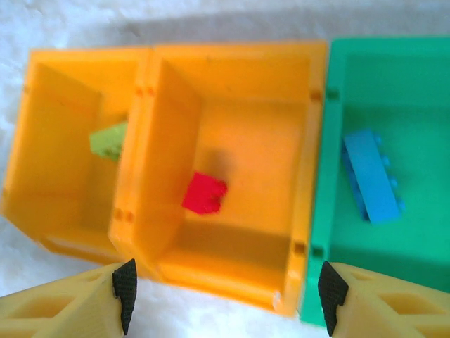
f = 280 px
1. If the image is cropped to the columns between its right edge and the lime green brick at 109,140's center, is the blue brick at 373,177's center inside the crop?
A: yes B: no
A
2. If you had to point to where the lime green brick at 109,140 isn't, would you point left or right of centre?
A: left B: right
B
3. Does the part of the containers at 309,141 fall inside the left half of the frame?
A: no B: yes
A
